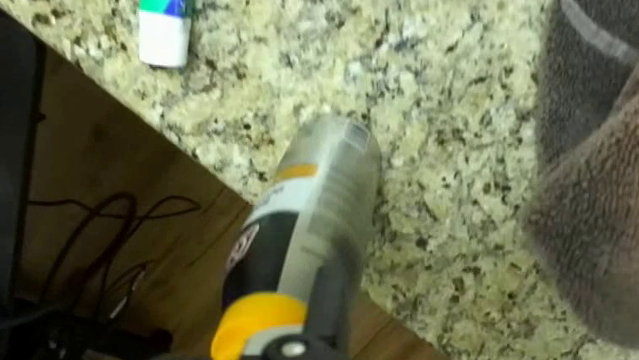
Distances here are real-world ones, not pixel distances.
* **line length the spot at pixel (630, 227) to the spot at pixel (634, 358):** 21.0 centimeters
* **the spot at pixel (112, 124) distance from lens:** 135.8 centimeters
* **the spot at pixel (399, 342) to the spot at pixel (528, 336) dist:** 113.3 centimeters
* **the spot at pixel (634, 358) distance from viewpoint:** 38.5 centimeters
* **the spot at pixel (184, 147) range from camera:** 38.0 centimeters
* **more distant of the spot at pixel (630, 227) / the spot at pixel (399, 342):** The spot at pixel (399, 342)
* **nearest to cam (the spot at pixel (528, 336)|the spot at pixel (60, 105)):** The spot at pixel (528, 336)
